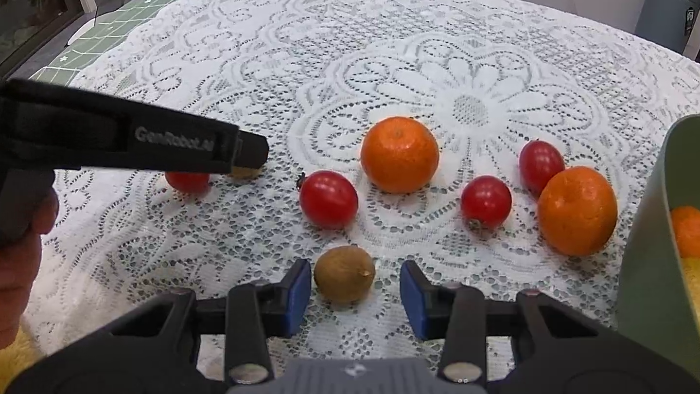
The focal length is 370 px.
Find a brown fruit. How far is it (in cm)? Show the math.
Pixel: (344, 272)
Edge pixels: (344, 246), (344, 303)
Size in the image = 303 - 246 = 57 px
Physical size ≈ 2.7 cm
Depth = focal length * physical size / size in the image = 370 * 2.7 / 57 = 17.5 cm
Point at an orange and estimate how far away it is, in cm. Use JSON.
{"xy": [576, 204], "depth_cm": 15.9}
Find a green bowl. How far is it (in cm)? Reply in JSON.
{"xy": [652, 272], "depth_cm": 10.5}
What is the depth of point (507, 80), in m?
0.29
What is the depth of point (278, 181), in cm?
22.7
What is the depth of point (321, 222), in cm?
19.0
